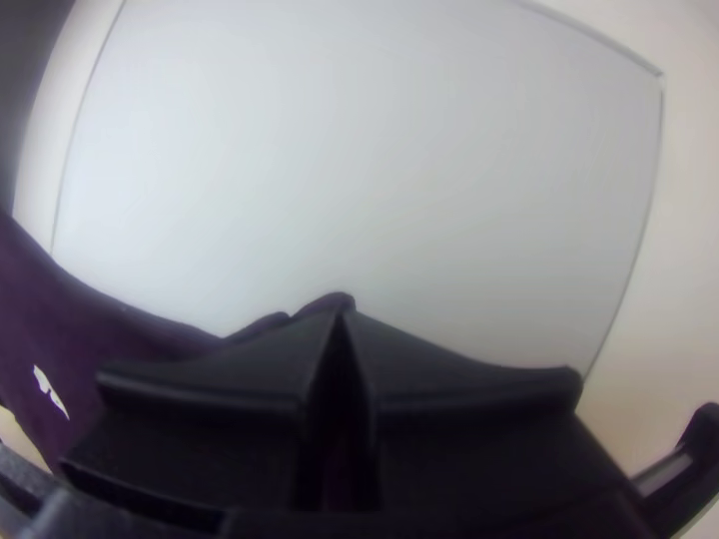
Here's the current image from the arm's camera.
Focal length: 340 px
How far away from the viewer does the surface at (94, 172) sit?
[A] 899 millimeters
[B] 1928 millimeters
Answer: [A] 899 millimeters
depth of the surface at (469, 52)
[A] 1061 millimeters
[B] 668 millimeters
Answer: [B] 668 millimeters
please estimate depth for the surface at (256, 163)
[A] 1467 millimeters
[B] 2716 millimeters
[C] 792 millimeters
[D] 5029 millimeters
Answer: [C] 792 millimeters
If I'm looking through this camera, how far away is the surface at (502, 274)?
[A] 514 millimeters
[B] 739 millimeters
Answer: [B] 739 millimeters
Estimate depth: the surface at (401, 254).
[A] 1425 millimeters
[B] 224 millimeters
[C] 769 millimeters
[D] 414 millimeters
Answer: [C] 769 millimeters
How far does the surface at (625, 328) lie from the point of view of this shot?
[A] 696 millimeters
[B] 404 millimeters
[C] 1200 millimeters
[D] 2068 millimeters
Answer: [A] 696 millimeters
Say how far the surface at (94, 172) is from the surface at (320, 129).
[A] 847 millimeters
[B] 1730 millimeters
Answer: [A] 847 millimeters
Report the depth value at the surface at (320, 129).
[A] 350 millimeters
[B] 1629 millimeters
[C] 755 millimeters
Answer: [C] 755 millimeters
